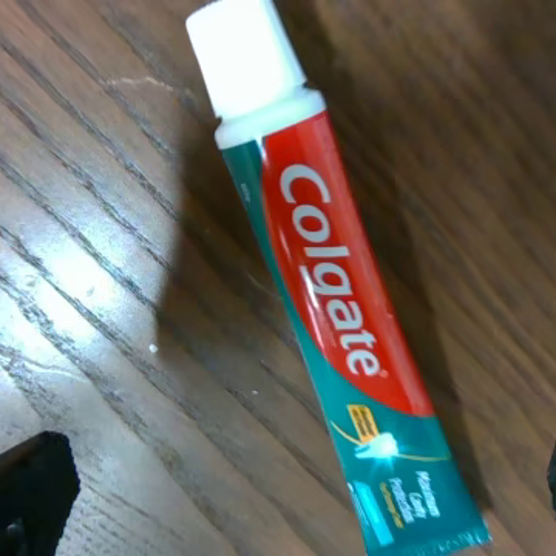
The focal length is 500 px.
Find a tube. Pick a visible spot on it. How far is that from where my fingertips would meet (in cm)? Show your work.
Where the fingertips would meet: at (295, 456), depth ≈ 9.5 cm
Tube: at (411, 499), depth ≈ 12.6 cm
Forward = object depth − fingertip depth = 12.6 − 9.5 = 3.1 cm
Right of the fingertips ≈ 2.9 cm
Down from the fingertips ≈ 2.2 cm
Distance = √(forward² + right² + down²) = √(3.1² + 2.9² + 2.2²) = 4.8 cm
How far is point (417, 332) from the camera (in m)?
0.125
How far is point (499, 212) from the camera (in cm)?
11.6
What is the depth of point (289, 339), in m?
0.124
